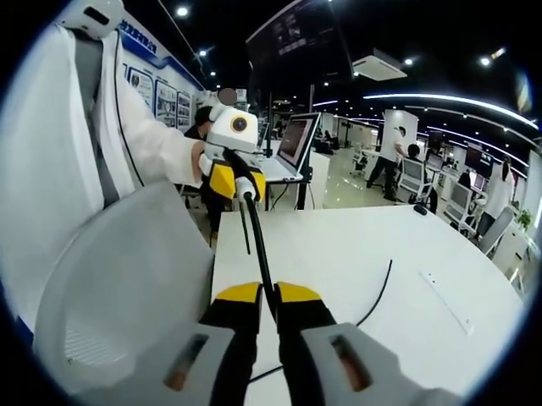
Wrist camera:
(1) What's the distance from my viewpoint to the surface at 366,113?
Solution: 461 cm
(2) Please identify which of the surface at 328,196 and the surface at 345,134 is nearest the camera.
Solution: the surface at 328,196
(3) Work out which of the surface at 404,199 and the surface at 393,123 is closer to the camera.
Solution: the surface at 404,199
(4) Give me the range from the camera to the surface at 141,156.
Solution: 29 cm
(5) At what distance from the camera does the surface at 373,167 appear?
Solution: 339 cm
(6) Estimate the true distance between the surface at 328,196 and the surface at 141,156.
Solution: 286 cm
